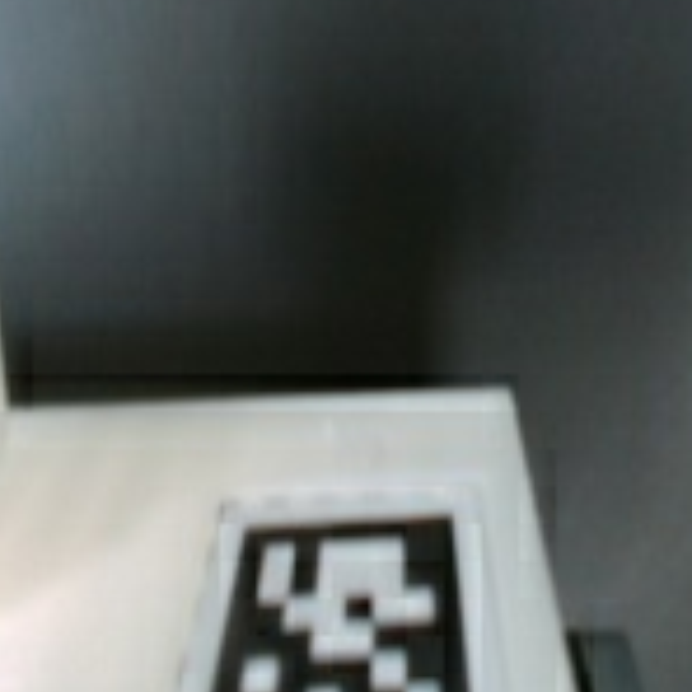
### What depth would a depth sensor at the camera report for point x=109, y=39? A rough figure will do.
About 10 cm

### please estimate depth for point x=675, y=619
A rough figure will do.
About 11 cm

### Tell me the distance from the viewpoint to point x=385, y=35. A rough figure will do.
About 10 cm

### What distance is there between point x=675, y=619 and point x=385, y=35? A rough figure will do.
About 7 cm

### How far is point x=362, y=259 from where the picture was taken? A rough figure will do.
About 10 cm

